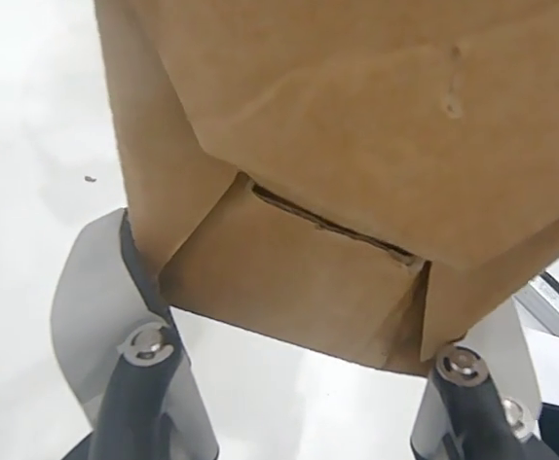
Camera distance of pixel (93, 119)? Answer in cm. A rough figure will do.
32 cm, roughly.
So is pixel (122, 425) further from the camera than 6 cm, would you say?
yes
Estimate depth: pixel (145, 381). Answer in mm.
Approximately 81 mm.
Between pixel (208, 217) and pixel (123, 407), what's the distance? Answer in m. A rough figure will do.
approx 0.04 m
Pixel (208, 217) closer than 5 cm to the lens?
no
